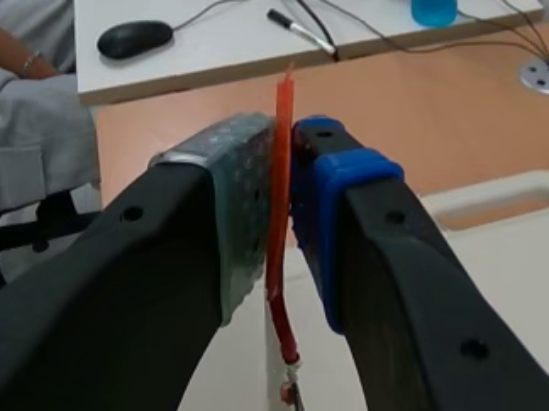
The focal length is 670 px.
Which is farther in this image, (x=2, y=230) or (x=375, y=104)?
(x=2, y=230)

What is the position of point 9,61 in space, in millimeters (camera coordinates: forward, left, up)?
(1179, 458, 252)

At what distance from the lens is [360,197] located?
0.096 m

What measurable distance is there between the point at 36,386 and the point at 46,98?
3.572 feet

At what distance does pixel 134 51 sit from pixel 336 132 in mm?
846

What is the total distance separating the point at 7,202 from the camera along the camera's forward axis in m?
1.091

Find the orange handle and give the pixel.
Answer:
(285, 104)

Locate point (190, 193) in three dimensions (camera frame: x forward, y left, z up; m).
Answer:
(0.098, 0.012, 0.002)

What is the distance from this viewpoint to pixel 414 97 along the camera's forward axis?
84.1 cm

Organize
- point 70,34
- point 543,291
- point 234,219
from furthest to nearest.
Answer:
point 70,34
point 543,291
point 234,219

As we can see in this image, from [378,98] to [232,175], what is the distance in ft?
2.484

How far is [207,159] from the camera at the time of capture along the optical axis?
10.4cm

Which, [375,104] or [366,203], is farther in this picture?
[375,104]

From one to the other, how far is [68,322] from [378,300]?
3.5 cm

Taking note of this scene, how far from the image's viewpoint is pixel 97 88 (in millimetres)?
874

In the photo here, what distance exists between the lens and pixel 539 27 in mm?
926

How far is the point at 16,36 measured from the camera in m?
1.237

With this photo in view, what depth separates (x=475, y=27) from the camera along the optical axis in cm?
92.8
